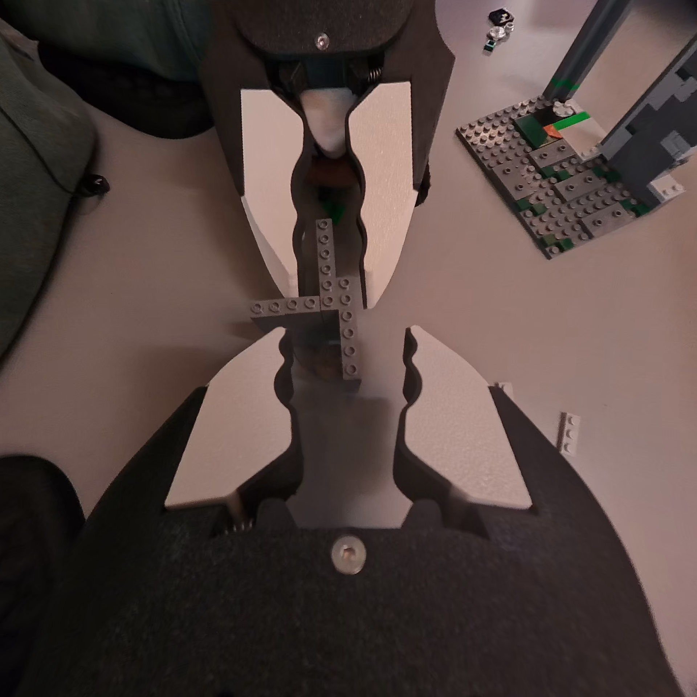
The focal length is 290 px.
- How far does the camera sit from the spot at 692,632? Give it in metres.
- 0.149 metres.
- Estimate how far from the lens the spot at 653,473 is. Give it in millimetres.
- 169 millimetres.
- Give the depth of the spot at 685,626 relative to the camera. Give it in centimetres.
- 15.0 centimetres.
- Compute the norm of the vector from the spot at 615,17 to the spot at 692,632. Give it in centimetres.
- 35.9 centimetres.
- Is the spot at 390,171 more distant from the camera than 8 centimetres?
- Yes.
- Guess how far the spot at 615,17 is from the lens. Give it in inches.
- 7.4 inches.
